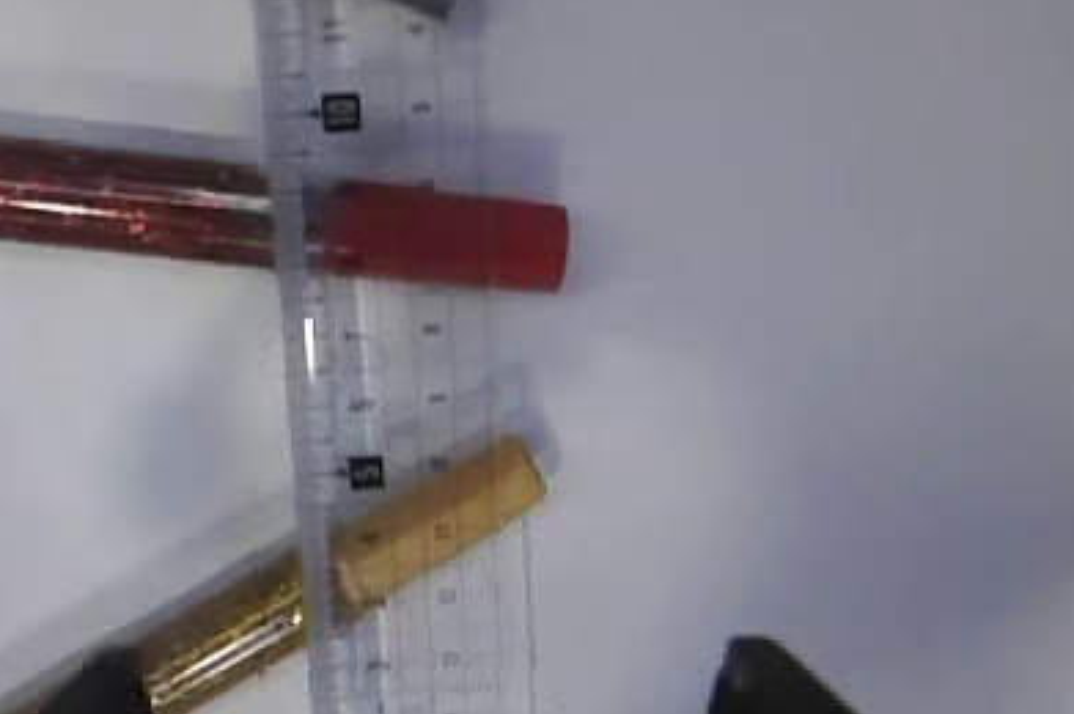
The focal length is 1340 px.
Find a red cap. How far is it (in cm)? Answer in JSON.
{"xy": [394, 232], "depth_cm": 18.7}
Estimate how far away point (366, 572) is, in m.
0.199
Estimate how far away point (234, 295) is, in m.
0.198
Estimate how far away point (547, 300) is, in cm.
19.9
